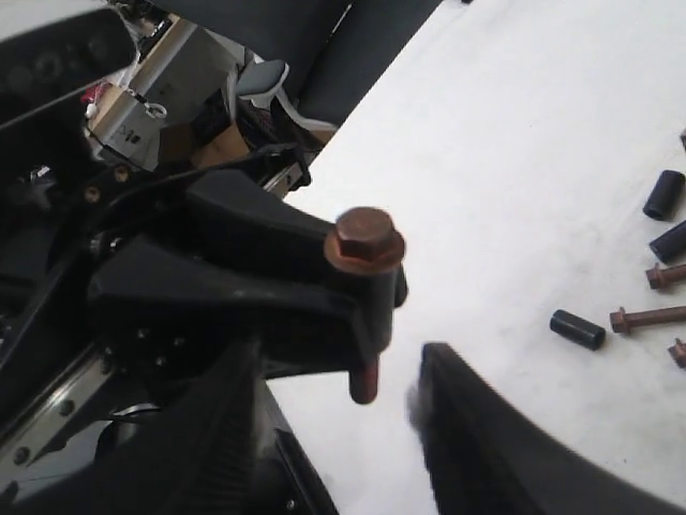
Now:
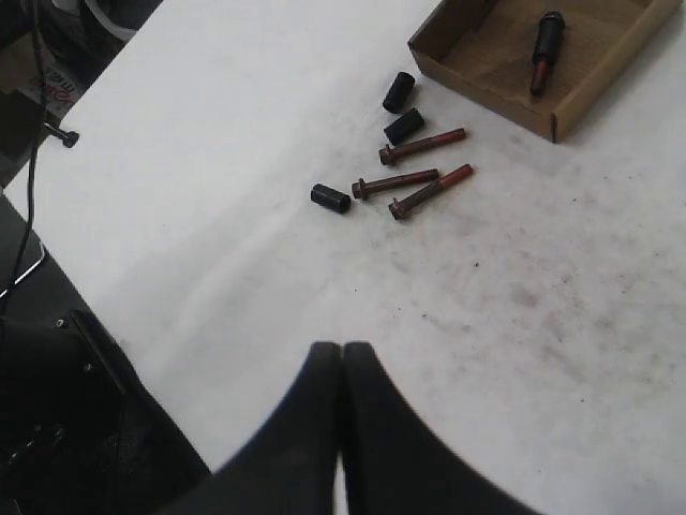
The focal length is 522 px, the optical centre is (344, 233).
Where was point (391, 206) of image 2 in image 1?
[673, 349]
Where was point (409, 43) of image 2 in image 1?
[681, 136]
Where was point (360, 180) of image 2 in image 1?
[621, 310]
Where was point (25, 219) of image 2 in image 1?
hidden
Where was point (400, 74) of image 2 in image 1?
[665, 173]
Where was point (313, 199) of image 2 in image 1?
[553, 328]
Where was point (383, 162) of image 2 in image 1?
[652, 286]
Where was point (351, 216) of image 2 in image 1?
[607, 353]
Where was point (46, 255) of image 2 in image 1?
hidden
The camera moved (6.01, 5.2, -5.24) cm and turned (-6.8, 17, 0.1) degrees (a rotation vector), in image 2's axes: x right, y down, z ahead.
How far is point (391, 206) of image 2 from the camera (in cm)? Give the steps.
Same point in image 1: (673, 349)
Lens distortion: small
Without the rotation = (673, 349) rotated by (6.8, -17, -0.1) degrees = (482, 275)
Shift in x = 482 - 391 = 91 px
Pixels from centre = 482 - 344 = 138 px
Depth = (focal length * move right - pixels from centre * move ahead) / shift = (522 * 6.01 - 138 * (-5.24)) / 91 = (3137.22 - (-723.12)) / 91 = 3860.34 / 91 = 42.4 cm
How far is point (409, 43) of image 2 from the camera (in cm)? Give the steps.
Same point in image 1: (681, 136)
Lens distortion: small
Without the rotation = (681, 136) rotated by (6.8, -17, -0.1) degrees = (498, 86)
Shift in x = 498 - 409 = 89 px
Pixels from centre = 498 - 344 = 154 px
Depth = (focal length * move right - pixels from centre * move ahead) / shift = (522 * 6.01 - 154 * (-5.24)) / 89 = (3137.22 - (-806.96)) / 89 = 3944.18 / 89 = 44.3 cm
